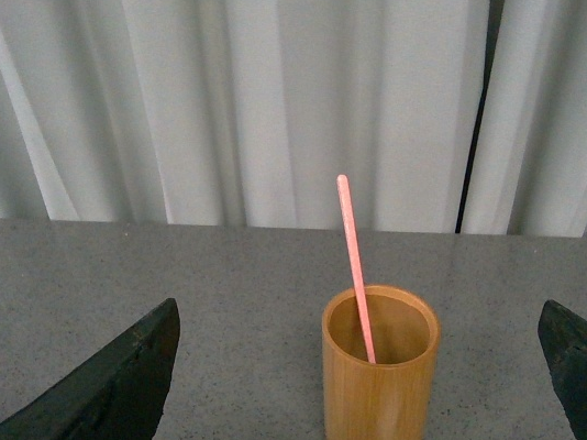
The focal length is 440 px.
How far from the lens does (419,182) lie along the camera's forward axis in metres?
0.596

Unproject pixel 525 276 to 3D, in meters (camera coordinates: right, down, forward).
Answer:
(0.297, 0.073, 0.544)

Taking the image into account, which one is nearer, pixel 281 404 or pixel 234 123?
pixel 281 404

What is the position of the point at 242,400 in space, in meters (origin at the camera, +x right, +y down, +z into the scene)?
(-0.046, 0.166, 0.405)

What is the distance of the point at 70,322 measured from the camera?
50.8 cm

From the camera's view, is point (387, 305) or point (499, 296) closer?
point (387, 305)

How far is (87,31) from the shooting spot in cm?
58.1

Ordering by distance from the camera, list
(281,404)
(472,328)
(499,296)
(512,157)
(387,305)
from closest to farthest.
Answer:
(387,305), (281,404), (472,328), (499,296), (512,157)

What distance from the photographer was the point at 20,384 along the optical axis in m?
0.438

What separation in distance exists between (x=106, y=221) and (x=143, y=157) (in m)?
0.117

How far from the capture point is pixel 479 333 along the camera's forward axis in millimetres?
463

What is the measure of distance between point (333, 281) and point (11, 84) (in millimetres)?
480

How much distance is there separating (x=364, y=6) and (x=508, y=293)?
15.18 inches

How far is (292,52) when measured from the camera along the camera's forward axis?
20.30 inches

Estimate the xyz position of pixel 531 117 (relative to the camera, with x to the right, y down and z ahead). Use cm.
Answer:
(30.7, -13.3, 54.5)

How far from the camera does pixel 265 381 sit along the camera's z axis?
0.423 m

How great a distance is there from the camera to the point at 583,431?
8.3 centimetres

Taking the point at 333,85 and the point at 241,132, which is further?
the point at 241,132

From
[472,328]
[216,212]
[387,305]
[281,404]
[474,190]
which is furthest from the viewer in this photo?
[216,212]

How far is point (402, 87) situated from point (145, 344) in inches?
19.89

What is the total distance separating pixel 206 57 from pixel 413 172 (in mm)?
314

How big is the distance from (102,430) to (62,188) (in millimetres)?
682

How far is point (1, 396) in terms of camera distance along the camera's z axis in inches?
16.80
